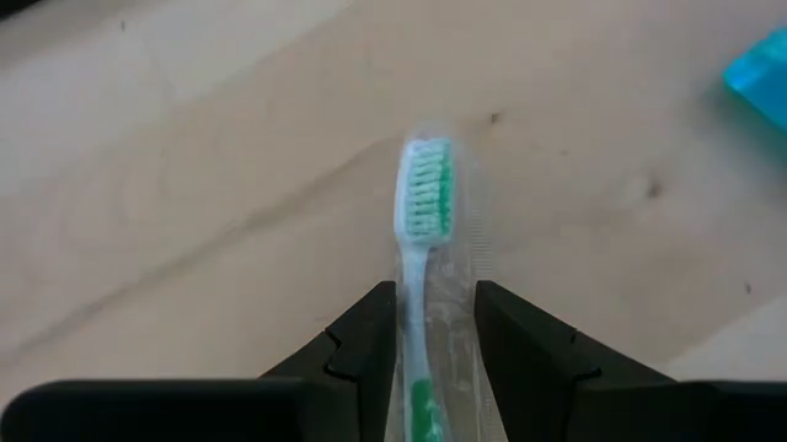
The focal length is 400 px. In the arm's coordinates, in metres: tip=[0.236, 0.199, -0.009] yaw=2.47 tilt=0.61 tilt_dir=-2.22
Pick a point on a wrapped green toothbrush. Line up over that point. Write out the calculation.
Wrapped green toothbrush: at (426, 195)
Going straight down, the gripper lands at: (433, 294)
Error right in the image ~ -0.001 m
Error up in the image ~ 0.024 m
Image right, in the arm's axes = (cos(yaw), sin(yaw)) = (cos(2.47), sin(2.47)) = (-0.783, 0.622)
Image up, in the arm's axes = (-sin(yaw), cos(yaw)) = (-0.622, -0.783)
Move = error right * image right + error up * image up = -0.001 * (-0.783, 0.622) + 0.024 * (-0.622, -0.783) = (-0.014, -0.019) m
New position = tip + move = (0.236, 0.199) + (-0.014, -0.019) = (0.222, 0.180) m
Distance to move = sqrt((-0.014)**2 + (-0.019)**2) = 0.024 m
Already lined up (within 0.02 m)? 0.024 >= 0.02, so no
